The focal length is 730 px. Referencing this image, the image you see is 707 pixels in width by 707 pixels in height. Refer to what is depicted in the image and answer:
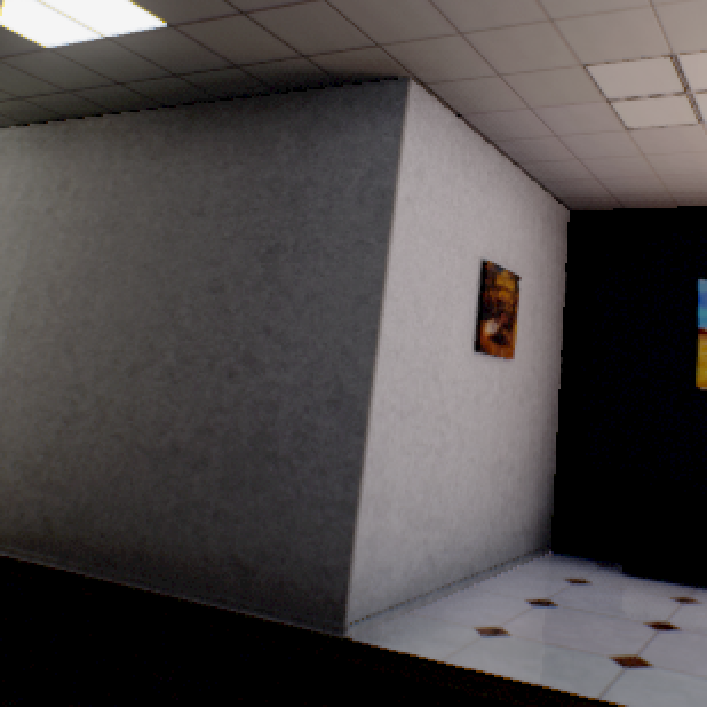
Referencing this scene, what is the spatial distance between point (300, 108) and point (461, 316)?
170 centimetres

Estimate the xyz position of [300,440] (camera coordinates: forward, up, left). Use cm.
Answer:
(430, -43, 25)

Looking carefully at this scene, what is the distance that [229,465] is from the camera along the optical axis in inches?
180

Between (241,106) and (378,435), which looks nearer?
(378,435)

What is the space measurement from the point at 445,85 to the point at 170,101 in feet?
6.69

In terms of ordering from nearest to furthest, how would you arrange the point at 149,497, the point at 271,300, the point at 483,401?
1. the point at 271,300
2. the point at 149,497
3. the point at 483,401

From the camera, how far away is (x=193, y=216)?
5.00m

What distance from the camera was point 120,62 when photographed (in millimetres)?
4605

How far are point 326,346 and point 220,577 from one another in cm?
134

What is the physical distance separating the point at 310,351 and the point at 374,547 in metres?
1.10

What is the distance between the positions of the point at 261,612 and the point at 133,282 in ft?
7.37

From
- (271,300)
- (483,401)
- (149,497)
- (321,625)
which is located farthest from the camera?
(483,401)

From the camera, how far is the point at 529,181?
18.9ft

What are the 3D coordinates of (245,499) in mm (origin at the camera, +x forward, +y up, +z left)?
(4466, -752, 539)

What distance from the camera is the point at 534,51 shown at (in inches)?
141

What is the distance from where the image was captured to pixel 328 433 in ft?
13.8

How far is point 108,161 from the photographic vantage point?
5554 millimetres

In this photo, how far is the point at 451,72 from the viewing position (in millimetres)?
3990

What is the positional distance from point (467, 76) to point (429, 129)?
0.46 m

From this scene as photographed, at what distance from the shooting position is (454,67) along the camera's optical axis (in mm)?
3924

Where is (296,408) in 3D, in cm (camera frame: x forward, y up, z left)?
(434, -27, 28)

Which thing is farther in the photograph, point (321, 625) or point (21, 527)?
point (21, 527)
